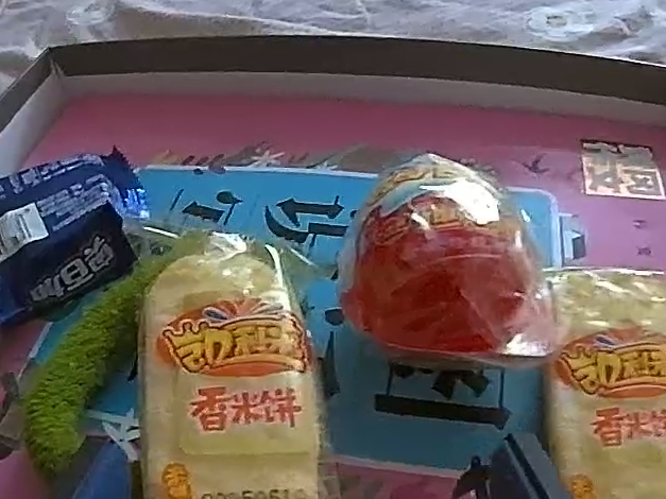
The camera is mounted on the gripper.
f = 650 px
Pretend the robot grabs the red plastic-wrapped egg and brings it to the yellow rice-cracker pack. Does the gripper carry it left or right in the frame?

left

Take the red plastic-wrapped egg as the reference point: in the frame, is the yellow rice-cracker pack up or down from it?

down

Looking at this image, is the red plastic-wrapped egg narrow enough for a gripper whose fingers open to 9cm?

yes

